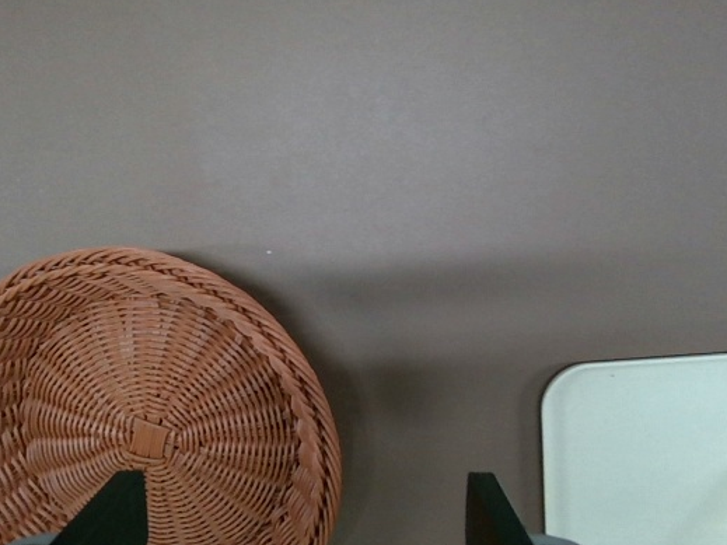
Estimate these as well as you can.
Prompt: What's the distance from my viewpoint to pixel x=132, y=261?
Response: Relative to the camera, pixel x=132, y=261 sits at a depth of 13.5 inches.

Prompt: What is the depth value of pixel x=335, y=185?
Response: The camera is separated from pixel x=335, y=185 by 15.2 inches.

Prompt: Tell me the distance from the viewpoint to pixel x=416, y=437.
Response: From where the picture was taken, pixel x=416, y=437 is about 15.8 inches away.

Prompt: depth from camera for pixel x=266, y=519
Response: The z-distance from the camera to pixel x=266, y=519 is 16.0 inches.

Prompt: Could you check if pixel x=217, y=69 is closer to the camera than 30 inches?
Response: yes

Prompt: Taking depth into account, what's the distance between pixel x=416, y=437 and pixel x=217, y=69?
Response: Measured point to point, pixel x=416, y=437 and pixel x=217, y=69 are 11.8 inches apart.

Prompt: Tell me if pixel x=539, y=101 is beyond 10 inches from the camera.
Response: yes

